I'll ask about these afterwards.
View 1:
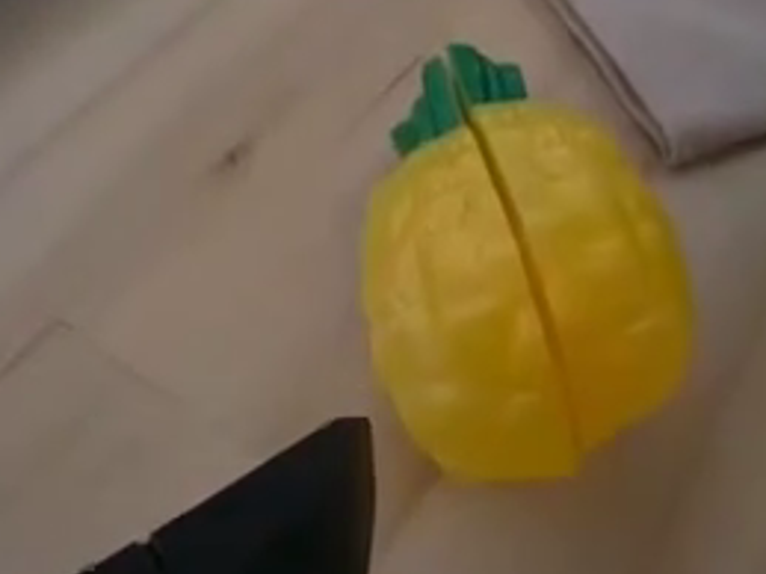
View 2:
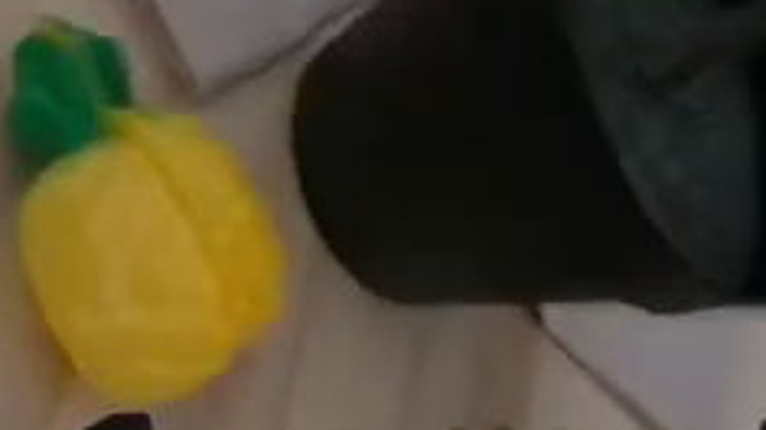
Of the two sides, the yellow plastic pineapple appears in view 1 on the right.
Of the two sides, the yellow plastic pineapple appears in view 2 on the left.
